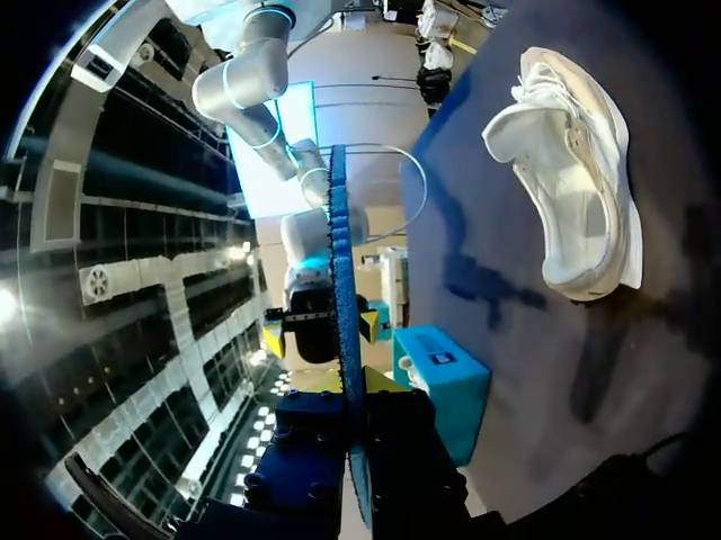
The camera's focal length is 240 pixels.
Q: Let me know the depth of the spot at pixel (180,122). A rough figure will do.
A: 137 in
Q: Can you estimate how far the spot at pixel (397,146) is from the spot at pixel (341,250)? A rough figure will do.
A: 90 in
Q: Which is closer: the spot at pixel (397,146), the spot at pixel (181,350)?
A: the spot at pixel (397,146)
